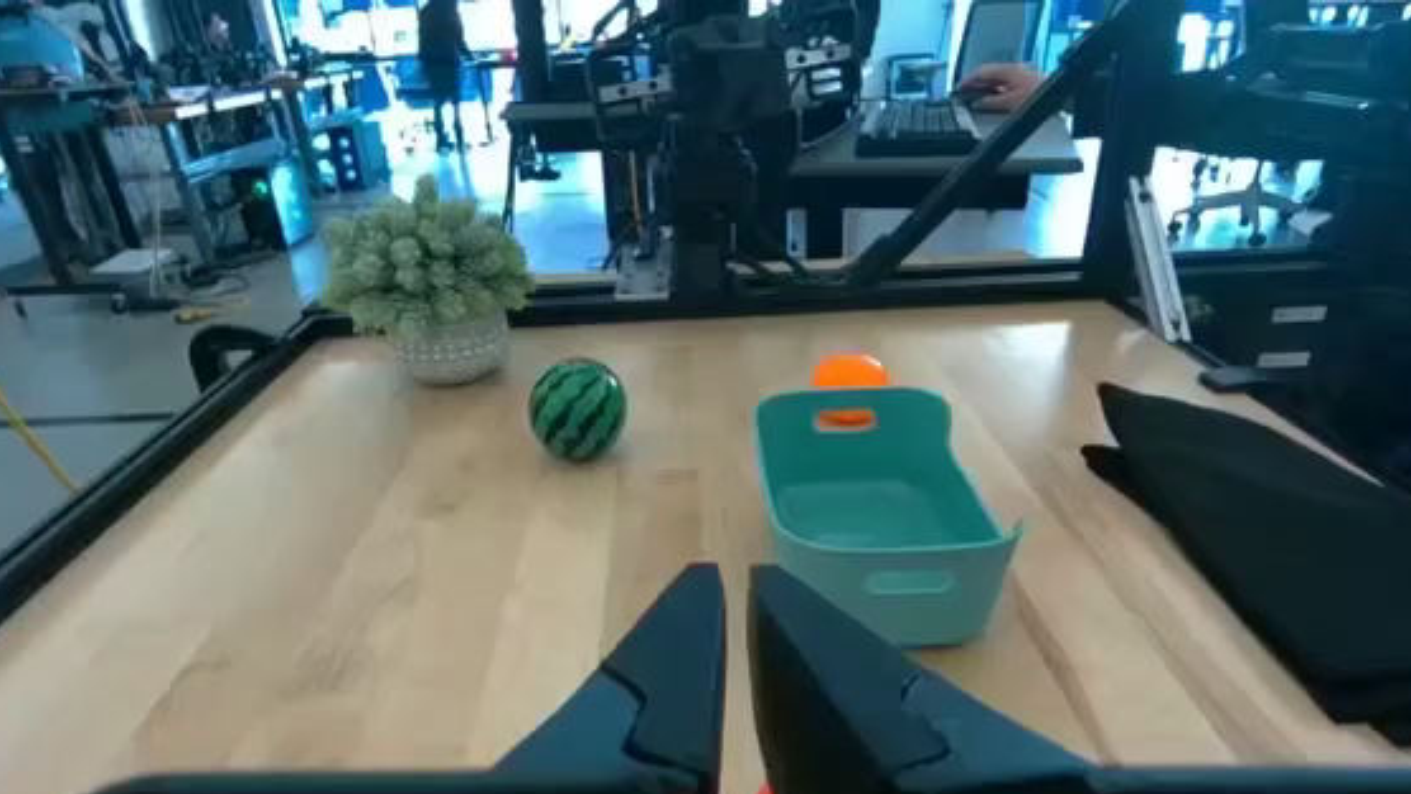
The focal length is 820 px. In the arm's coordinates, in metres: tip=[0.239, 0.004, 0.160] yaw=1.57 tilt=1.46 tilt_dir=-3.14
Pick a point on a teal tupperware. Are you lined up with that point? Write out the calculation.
Teal tupperware: pixel (914, 528)
Where the gripper would land if lowered straight down: below the picture
Gap right in the picture ≈ 0.110 m
Gap up in the picture ≈ 0.275 m
Picture right, in the arm's axes = (cos(yaw), sin(yaw)) = (cos(1.57), sin(1.57)) = (0.001, 1.000)
Picture up, in the arm's axes = (-sin(yaw), cos(yaw)) = (-1.000, 0.001)
Move = gap right × picture right + gap up × picture up = 0.110 × (0.001, 1.000) + 0.275 × (-1.000, 0.001) = (-0.275, 0.110) m
Target = tip + move = (0.239, 0.004) + (-0.275, 0.110) = (-0.036, 0.114) m
Distance to move = √((-0.275)² + 0.110²) = 0.296 m
Lined up (within 0.02 m)? 0.296 ≥ 0.02, so no
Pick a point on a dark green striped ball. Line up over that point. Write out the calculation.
Dark green striped ball: pixel (574, 404)
Where the gripper would land if lowered straight down: below the picture
Gap right in the picture ≈ -0.070 m
Gap up in the picture ≈ 0.366 m
Picture right, in the arm's axes = (cos(yaw), sin(yaw)) = (cos(1.57), sin(1.57)) = (0.001, 1.000)
Picture up, in the arm's axes = (-sin(yaw), cos(yaw)) = (-1.000, 0.001)
Move = gap right × picture right + gap up × picture up = -0.070 × (0.001, 1.000) + 0.366 × (-1.000, 0.001) = (-0.366, -0.070) m
Target = tip + move = (0.239, 0.004) + (-0.366, -0.070) = (-0.127, -0.066) m
Distance to move = √((-0.366)² + (-0.070)²) = 0.373 m
Already lined up (within 0.02 m)? 0.373 ≥ 0.02, so no
